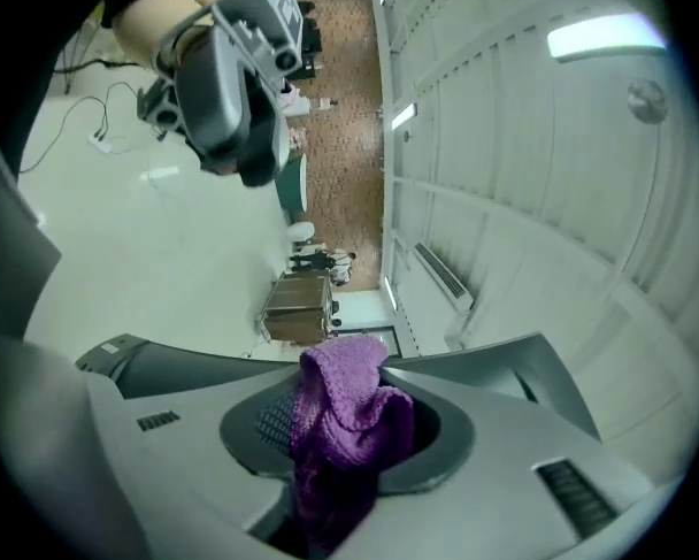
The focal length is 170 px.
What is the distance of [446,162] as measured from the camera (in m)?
1.989

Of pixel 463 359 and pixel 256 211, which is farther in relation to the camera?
pixel 256 211

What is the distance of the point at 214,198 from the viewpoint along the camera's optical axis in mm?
1621

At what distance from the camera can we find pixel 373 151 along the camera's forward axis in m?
3.601

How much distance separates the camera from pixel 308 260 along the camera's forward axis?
13.128ft

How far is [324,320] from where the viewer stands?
287.5 centimetres

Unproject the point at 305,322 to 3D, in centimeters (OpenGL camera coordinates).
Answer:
(-74.1, -71.4, -282.4)

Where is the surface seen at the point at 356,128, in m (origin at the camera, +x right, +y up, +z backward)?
(0.178, 3.527, -3.283)

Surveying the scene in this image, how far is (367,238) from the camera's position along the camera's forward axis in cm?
494.9

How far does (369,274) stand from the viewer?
18.619 feet

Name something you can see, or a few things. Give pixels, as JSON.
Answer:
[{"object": "bunched purple cloth", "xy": [340, 436]}]

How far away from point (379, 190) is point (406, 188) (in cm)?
88.9

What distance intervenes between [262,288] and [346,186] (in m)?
3.179

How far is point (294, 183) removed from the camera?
356.4 centimetres

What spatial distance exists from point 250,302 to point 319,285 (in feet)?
4.280

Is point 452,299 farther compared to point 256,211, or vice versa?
point 256,211

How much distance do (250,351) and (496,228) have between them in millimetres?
3395

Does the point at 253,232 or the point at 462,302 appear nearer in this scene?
the point at 462,302
